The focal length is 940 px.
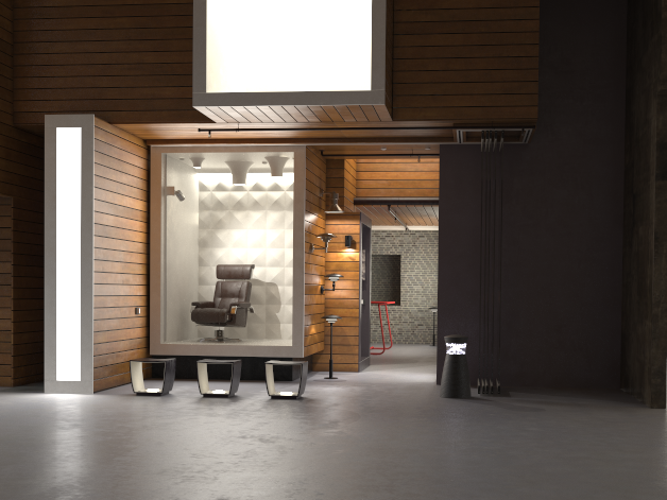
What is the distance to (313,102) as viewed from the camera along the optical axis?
384 inches

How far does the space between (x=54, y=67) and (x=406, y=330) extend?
38.9 ft

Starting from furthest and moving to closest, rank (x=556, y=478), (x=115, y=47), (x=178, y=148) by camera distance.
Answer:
(x=178, y=148) > (x=115, y=47) > (x=556, y=478)

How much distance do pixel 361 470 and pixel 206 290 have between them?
810 centimetres

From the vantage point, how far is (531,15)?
34.1 ft

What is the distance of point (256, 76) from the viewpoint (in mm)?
11622

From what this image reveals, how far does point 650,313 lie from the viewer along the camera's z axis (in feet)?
31.5

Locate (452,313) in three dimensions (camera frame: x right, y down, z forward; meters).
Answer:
(1.50, 0.80, 11.76)

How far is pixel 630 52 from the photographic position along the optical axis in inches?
445

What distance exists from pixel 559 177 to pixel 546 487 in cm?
674

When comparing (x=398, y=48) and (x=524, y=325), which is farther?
(x=524, y=325)

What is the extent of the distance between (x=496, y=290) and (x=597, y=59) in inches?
121

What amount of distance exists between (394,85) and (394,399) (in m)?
3.47

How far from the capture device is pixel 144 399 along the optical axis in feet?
32.5

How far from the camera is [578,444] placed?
281 inches

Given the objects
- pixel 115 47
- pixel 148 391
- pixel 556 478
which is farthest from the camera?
pixel 115 47

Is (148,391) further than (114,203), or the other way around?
(114,203)

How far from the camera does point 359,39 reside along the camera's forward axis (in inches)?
451

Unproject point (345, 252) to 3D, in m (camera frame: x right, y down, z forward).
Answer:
(0.18, 0.03, 13.62)

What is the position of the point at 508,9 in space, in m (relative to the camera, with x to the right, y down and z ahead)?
(1.91, -2.62, 10.44)

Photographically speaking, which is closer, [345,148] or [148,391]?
[148,391]

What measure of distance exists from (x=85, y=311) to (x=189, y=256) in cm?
308

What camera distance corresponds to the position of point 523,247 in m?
11.7
